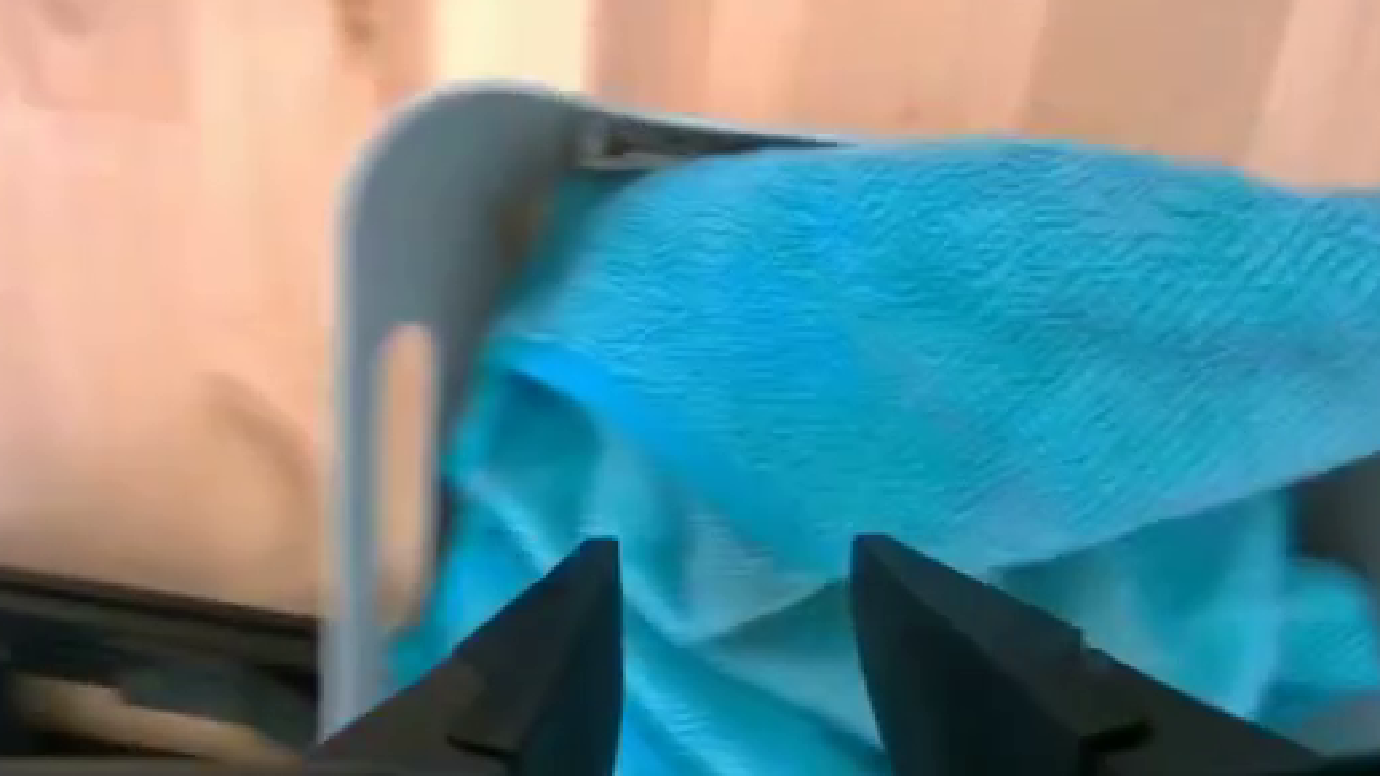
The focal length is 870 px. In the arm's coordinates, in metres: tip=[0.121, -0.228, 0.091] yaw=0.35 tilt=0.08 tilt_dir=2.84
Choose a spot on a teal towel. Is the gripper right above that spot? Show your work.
Teal towel: at (1004, 351)
Going straight down, the gripper lands at: (728, 475)
Offset right in the image ~ 0.043 m
Offset up in the image ~ 0.022 m
Image right, in the arm's axes = (cos(yaw), sin(yaw)) = (cos(0.35), sin(0.35)) = (0.939, 0.343)
Image up, in the arm's axes = (-sin(yaw), cos(yaw)) = (-0.343, 0.939)
Move = offset right * image right + offset up * image up = 0.043 * (0.939, 0.343) + 0.022 * (-0.343, 0.939) = (0.033, 0.035) m
Target = tip + move = (0.121, -0.228) + (0.033, 0.035) = (0.154, -0.193) m
Distance to move = sqrt(0.033**2 + 0.035**2) = 0.048 m
Lined up (within 0.02 m)? 0.048 >= 0.02, so no
